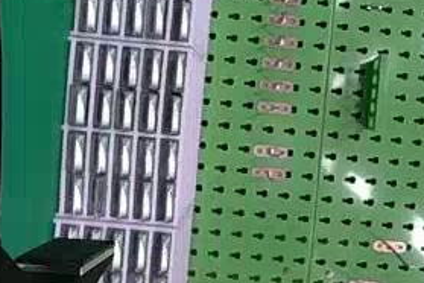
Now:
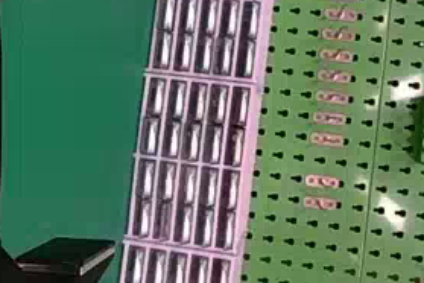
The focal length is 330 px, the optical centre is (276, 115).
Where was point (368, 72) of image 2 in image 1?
[315, 37]
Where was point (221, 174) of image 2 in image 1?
[158, 143]
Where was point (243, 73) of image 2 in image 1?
[179, 36]
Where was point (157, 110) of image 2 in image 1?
[85, 77]
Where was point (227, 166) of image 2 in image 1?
[164, 135]
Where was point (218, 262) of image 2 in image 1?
[158, 236]
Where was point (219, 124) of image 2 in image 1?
[154, 90]
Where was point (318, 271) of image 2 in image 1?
[269, 241]
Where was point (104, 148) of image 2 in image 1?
[18, 117]
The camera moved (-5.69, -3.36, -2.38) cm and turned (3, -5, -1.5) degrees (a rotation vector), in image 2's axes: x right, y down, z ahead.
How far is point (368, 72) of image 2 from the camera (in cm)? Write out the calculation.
Same point in image 1: (315, 37)
Lens distortion: small
With the camera's turn undone = (315, 37) rotated by (-3, 5, 1.5) degrees = (346, 55)
Disparity in x = 346 - 368 = -22 px
Pixels from centre = 346 - 276 = 70 px
Depth = (focal length * move right - pixels from centre * move ahead) / disparity = (330 * (-5.69) - 70 * (-2.38)) / (-22) = (-1877.7 - (-166.6)) / (-22) = -1711.1 / (-22) = 77.8 cm
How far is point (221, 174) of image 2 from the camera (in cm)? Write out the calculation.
Same point in image 1: (158, 143)
Lens distortion: small
With the camera's turn undone = (158, 143) rotated by (-3, 5, 1.5) degrees = (188, 157)
Disparity in x = 188 - 221 = -33 px
Pixels from centre = 188 - 276 = -88 px
Depth = (focal length * move right - pixels from centre * move ahead) / disparity = (330 * (-5.69) - (-88) * (-2.38)) / (-33) = (-1877.7 - 209.44) / (-33) = -2087.14 / (-33) = 63.2 cm
